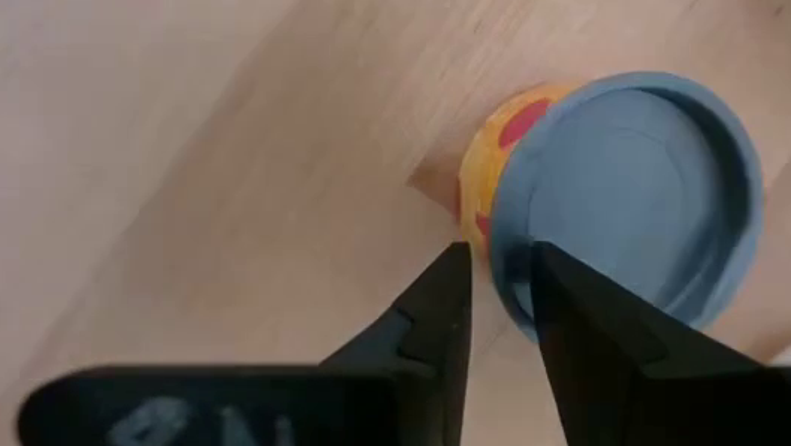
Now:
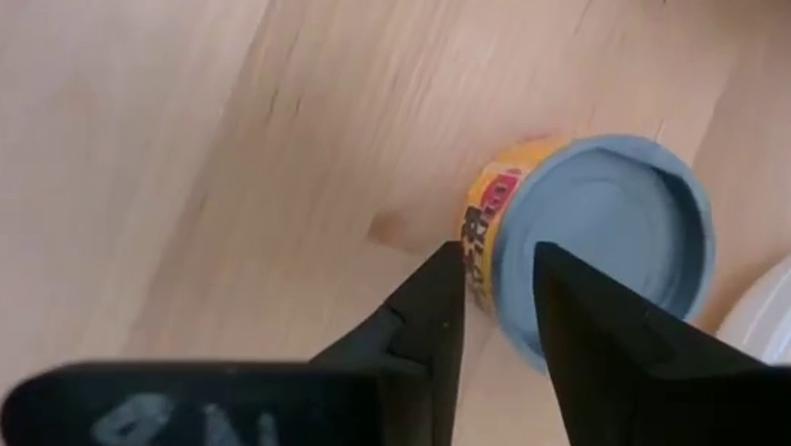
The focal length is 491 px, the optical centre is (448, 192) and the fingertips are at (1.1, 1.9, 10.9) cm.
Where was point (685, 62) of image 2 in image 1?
[783, 83]
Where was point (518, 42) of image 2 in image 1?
[616, 15]
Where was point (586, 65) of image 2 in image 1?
[681, 58]
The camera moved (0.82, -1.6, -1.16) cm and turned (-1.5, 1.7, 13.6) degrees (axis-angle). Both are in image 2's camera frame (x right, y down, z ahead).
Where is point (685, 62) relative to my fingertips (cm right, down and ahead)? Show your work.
In image 1: (783, 83)
Lens distortion: small
Without the rotation = (783, 83) rotated by (1.5, -1.7, -13.6) degrees = (729, -2)
Shift in y = -2 - 62 = -64 px
Pixels from centre = -2 - 192 = -194 px
Depth = (focal length * move down - pixels from centre * move ahead) / shift = (491 * (-1.6) - (-194) * (-1.16)) / (-64) = (-785.6 - 225.04) / (-64) = -1010.64 / (-64) = 15.8 cm
Right of the camera = (x - centre x) * depth / focal length = (685 - 448) * 15.8 / 491 = 7.6 cm
Down from the camera = (y - centre y) * depth / focal length = (62 - 192) * 15.8 / 491 = -4.2 cm
Offset = (right, down, depth) - fingertips = (7.6, -4.2, 15.8) - (1.1, 1.9, 10.9) = (6.5, -6.1, 4.9) cm
Would the fingertips close on that exact spot? no
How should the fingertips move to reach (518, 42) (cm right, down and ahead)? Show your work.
In image 1: (616, 15)
Lens distortion: small
Without the rotation = (616, 15) rotated by (1.5, -1.7, -13.6) degrees = (554, -31)
Shift in y = -31 - 42 = -73 px
Pixels from centre = -31 - 192 = -223 px
Depth = (focal length * move down - pixels from centre * move ahead) / shift = (491 * (-1.6) - (-223) * (-1.16)) / (-73) = (-785.6 - 258.68) / (-73) = -1044.28 / (-73) = 14.3 cm
Right of the camera = (x - centre x) * depth / focal length = (518 - 448) * 14.3 / 491 = 2.0 cm
Down from the camera = (y - centre y) * depth / focal length = (42 - 192) * 14.3 / 491 = -4.4 cm
Offset = (right, down, depth) - fingertips = (2.0, -4.4, 14.3) - (1.1, 1.9, 10.9) = (0.9, -6.3, 3.4) cm
Would the fingertips close on that exact spot? no
